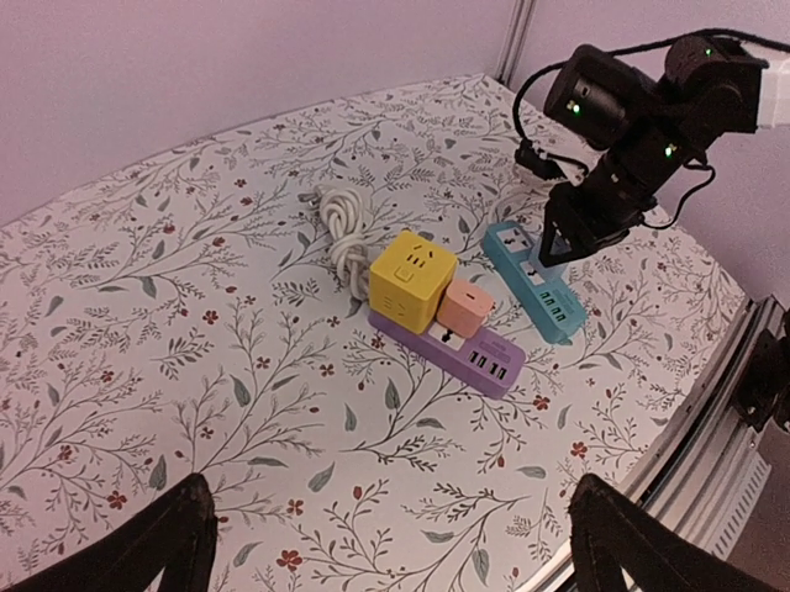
If a cover slid in from the right edge of the image, would the yellow cube at pixel <412, 271> be hidden before or after the teal power strip? -> after
To guide a person at the camera from the teal power strip to the yellow cube at pixel <412, 271>, do I say go left or right? -> left
